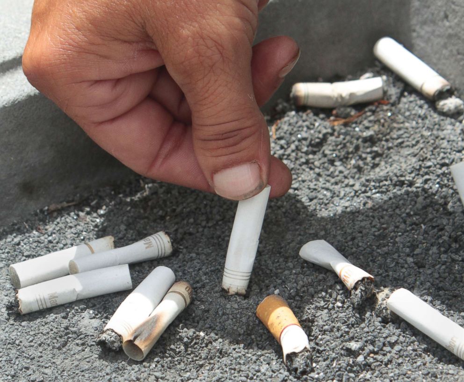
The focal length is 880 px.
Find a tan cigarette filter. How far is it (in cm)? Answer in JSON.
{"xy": [276, 315], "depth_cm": 22.3}
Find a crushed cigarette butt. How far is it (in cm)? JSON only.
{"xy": [337, 92], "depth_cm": 29.7}
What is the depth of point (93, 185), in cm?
28.2
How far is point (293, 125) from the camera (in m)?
0.292
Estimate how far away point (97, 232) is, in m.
0.264
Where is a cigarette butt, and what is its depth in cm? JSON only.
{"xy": [73, 288], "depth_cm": 23.6}
